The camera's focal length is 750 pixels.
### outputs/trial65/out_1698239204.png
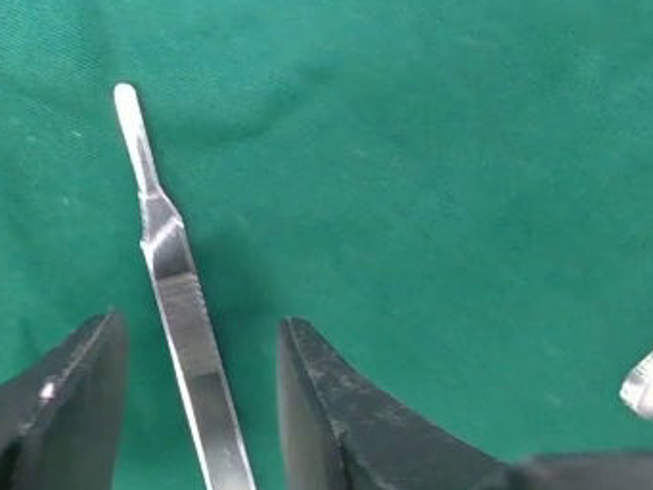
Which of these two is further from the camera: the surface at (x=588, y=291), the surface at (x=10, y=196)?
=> The surface at (x=588, y=291).
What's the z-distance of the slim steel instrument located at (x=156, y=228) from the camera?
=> 15.9 centimetres.
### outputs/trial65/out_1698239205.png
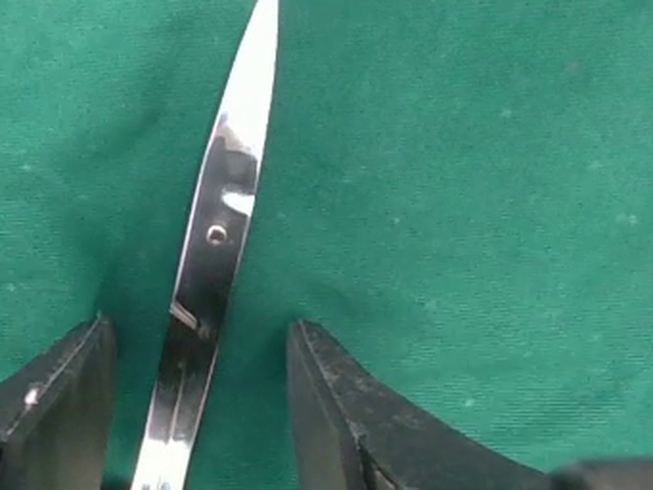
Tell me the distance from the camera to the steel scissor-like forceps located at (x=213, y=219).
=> 14.1 centimetres.
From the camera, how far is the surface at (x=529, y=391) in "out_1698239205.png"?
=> 15.6 centimetres.
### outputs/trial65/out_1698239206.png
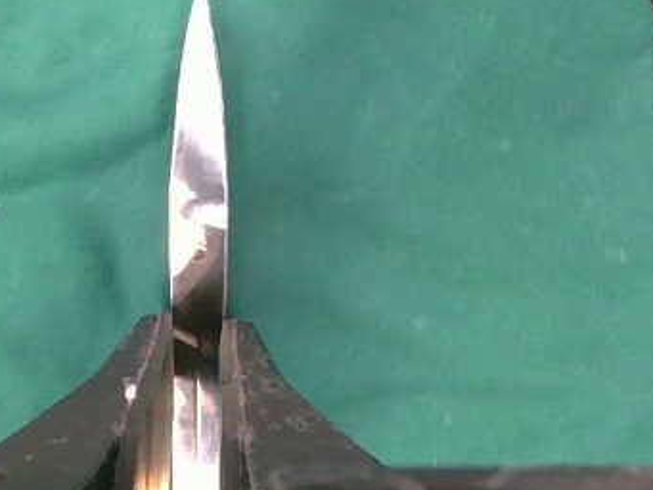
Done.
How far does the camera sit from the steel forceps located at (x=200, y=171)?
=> 14.0 centimetres.
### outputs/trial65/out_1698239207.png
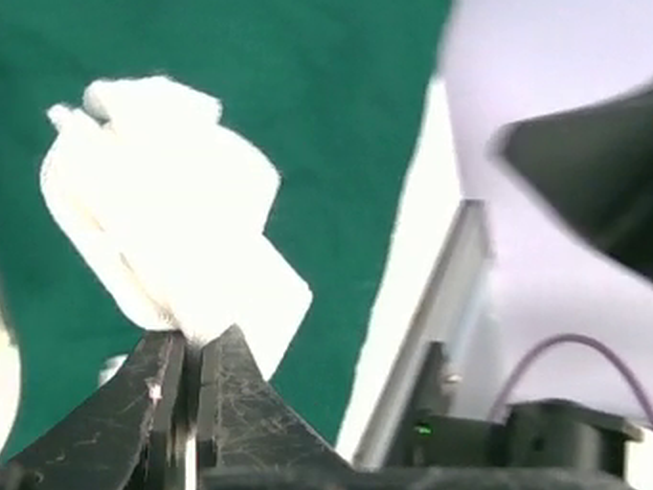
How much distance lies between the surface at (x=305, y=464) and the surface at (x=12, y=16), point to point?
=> 20.0 centimetres.
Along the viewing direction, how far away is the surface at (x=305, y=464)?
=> 7.8 centimetres.
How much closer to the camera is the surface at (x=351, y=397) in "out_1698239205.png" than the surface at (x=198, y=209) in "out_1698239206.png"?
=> 4.1 centimetres.
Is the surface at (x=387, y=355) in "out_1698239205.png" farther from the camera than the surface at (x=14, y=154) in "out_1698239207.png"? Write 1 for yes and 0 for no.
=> 0
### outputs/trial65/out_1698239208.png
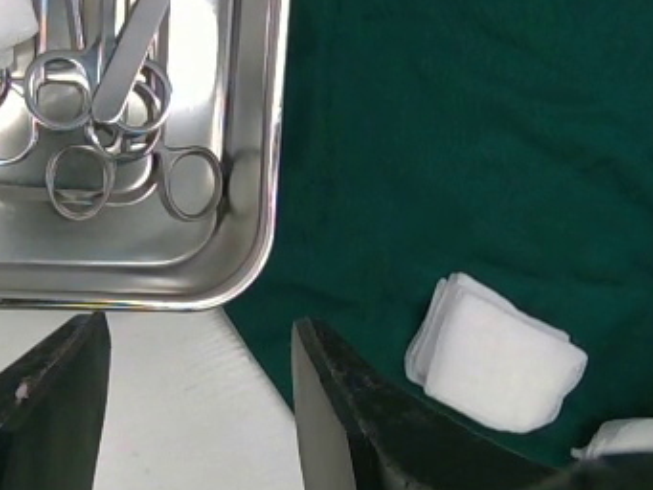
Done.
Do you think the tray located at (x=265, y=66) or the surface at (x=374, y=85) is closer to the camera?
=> The tray located at (x=265, y=66).
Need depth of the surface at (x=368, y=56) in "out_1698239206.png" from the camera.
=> 14.0 centimetres.
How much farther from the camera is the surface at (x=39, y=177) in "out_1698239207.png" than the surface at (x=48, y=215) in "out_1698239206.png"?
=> 9.2 centimetres.
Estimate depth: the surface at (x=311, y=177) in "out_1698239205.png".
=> 14.1 centimetres.
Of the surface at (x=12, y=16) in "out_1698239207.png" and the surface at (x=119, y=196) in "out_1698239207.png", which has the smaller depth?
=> The surface at (x=119, y=196) in "out_1698239207.png".
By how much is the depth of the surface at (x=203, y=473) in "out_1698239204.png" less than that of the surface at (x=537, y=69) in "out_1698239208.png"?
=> 17.3 centimetres.
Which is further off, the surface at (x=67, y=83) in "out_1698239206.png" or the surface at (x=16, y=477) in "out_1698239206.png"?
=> The surface at (x=67, y=83) in "out_1698239206.png".
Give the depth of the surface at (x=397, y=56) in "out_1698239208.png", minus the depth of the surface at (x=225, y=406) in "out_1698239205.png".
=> 16.7 centimetres.
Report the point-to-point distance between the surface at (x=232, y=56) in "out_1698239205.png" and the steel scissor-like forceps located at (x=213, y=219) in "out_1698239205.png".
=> 3.0 centimetres.
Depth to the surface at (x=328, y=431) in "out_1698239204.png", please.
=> 8.8 centimetres.
